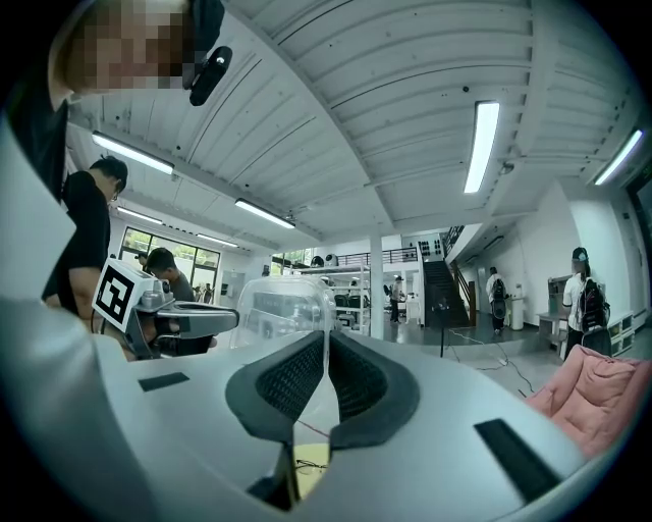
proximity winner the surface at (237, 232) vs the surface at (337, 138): The surface at (337, 138).
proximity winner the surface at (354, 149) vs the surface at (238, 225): The surface at (354, 149).
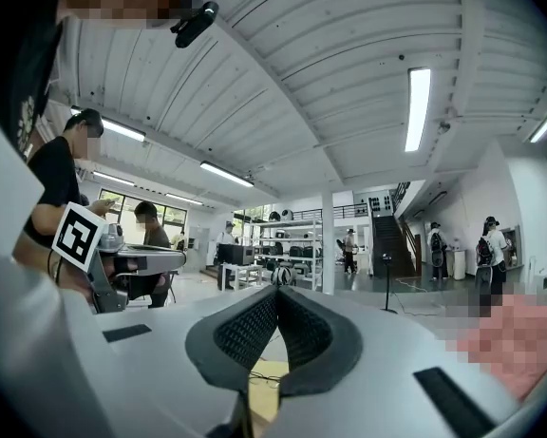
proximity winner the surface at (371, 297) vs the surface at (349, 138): The surface at (349, 138).
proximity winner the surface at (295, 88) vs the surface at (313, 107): The surface at (295, 88).
